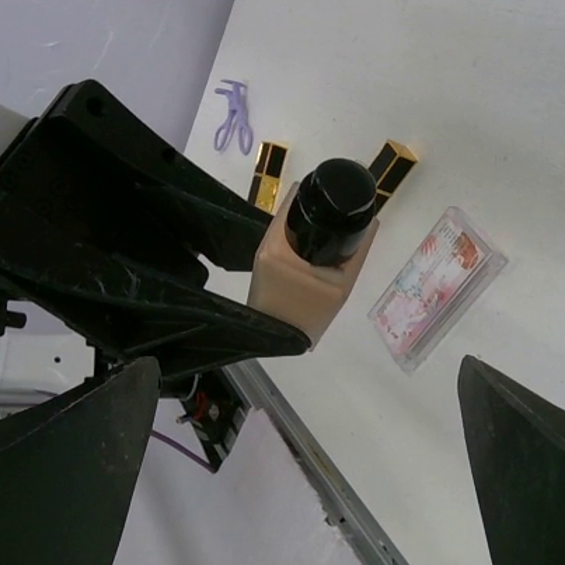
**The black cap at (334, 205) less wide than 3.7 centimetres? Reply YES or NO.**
YES

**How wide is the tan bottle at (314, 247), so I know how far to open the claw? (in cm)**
3.0

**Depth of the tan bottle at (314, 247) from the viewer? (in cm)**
15.6

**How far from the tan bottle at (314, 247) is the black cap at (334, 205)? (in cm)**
1.9

